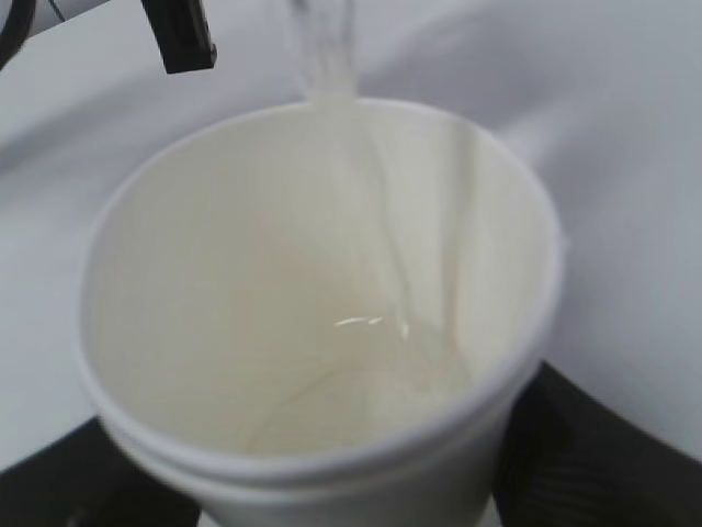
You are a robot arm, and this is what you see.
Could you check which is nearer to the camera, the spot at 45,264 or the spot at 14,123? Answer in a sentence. The spot at 45,264 is in front.
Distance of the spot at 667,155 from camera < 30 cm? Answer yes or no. Yes
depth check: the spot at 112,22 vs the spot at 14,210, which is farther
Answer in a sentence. The spot at 112,22, it's more distant.
